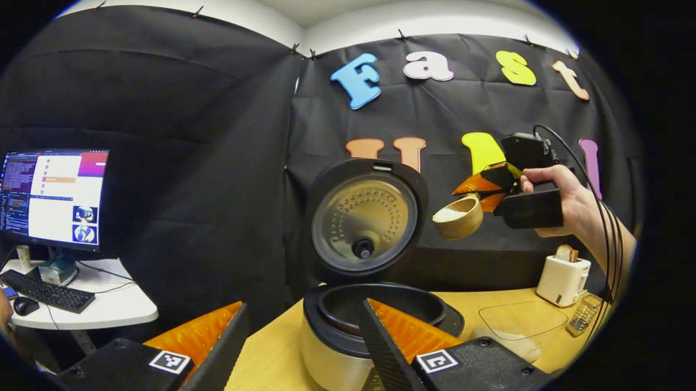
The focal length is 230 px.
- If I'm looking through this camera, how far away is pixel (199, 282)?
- 65 centimetres
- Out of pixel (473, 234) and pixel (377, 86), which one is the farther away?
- pixel (377, 86)
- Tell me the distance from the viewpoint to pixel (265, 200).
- 88 centimetres
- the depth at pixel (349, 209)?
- 36 centimetres
